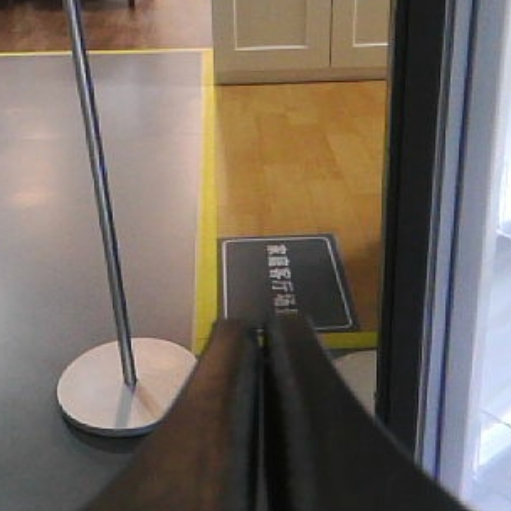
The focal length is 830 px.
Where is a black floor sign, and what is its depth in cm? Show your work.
Position in the image: (271, 274)
Edges: (220, 287), (345, 282)
Apparent size = √((345 − 220)² + (287 − 282)²) = 125 px
Real size ≈ 28.9 cm
Depth = focal length × real size / apparent size = 830 × 28.9 / 125 = 191.9 cm
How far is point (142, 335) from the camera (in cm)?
175.2
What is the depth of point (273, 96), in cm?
320.0
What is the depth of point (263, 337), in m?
0.111
